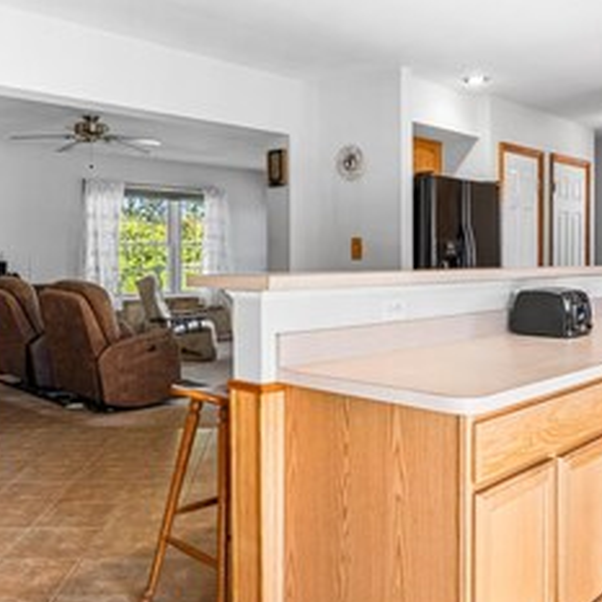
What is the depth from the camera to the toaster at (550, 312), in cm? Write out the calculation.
Opposite edges: (506, 312), (592, 312)
Physical size across the view ≈ 33.5 cm
Size in the image = 592 − 506 = 86 px
Focal length ≈ 730 px
Distance = focal length × physical size ÷ size in the image = 730 × 33.5 ÷ 86 = 284.4 cm
